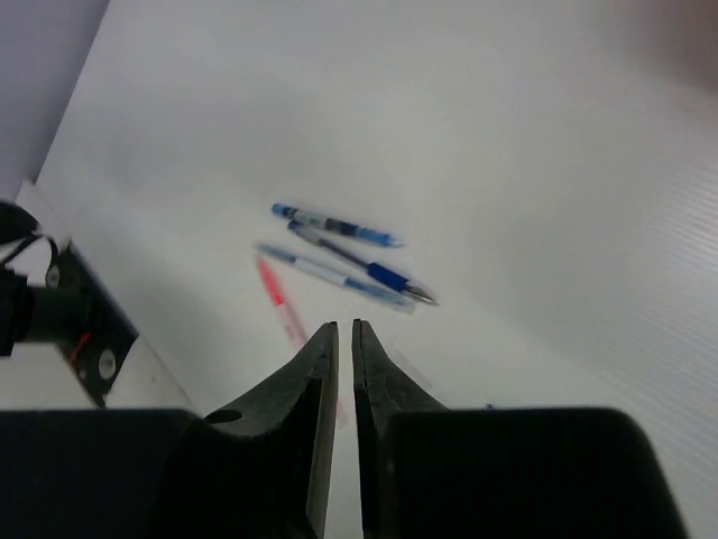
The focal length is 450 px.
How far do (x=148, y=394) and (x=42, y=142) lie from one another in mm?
450

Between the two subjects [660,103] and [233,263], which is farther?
[233,263]

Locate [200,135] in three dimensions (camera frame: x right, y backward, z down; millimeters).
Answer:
(-158, -433, -135)

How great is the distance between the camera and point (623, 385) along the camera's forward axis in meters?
0.214

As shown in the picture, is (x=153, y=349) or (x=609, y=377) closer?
(x=609, y=377)

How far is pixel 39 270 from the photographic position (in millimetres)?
570

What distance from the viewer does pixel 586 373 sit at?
223 millimetres

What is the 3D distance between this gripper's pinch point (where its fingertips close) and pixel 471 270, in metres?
0.136

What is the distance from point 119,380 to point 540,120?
444mm

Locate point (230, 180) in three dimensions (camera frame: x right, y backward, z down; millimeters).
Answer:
(-117, -398, -83)

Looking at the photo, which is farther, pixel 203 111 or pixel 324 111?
pixel 203 111

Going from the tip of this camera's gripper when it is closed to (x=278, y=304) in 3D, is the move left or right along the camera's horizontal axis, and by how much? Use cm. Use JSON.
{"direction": "left", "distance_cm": 5.9}

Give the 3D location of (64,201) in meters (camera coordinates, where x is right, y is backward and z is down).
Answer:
(-0.395, -0.583, -0.095)

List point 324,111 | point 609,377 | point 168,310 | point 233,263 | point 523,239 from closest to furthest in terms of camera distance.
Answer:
point 609,377 → point 523,239 → point 324,111 → point 233,263 → point 168,310

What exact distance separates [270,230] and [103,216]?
11.06 inches

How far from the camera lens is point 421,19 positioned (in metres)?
0.307

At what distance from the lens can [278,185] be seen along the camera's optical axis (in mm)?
363

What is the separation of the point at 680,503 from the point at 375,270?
19.7 centimetres

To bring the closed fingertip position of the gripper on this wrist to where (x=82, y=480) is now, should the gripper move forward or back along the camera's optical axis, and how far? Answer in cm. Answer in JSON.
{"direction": "back", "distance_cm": 11.8}

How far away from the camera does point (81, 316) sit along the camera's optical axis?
47.0 centimetres

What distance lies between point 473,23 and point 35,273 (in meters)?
0.601

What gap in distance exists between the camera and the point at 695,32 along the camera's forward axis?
21.7cm

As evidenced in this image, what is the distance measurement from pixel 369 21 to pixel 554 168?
18.8cm

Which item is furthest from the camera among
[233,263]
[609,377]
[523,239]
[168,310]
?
[168,310]

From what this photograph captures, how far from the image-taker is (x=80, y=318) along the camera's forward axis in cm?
46.8

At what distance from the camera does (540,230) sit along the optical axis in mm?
245

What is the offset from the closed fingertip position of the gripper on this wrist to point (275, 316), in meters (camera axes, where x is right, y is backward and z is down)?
(-0.062, -0.197, 0.014)
